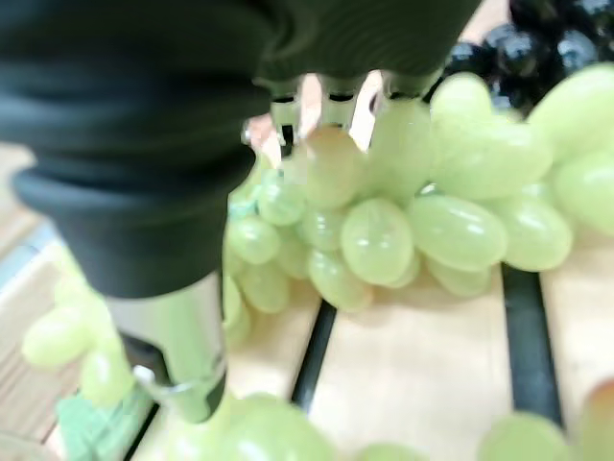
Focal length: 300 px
Question: In the actual world, the spot at pixel (214, 387) is how far from the spot at pixel (592, 402) in cm? Roughly is fine.
Answer: 12 centimeters

Question: I'd like the distance from the camera to the spot at pixel (535, 379). In cm, please. Roughly is fine.
Answer: 11 centimeters

Question: Please tell me the depth of the spot at pixel (277, 91) as seen from the camera. In cm, please. Roughly is fine.
Answer: 11 centimeters

Question: What's the camera depth reading for the spot at pixel (437, 41) in cm? Roughly is fine.
Answer: 8 centimeters

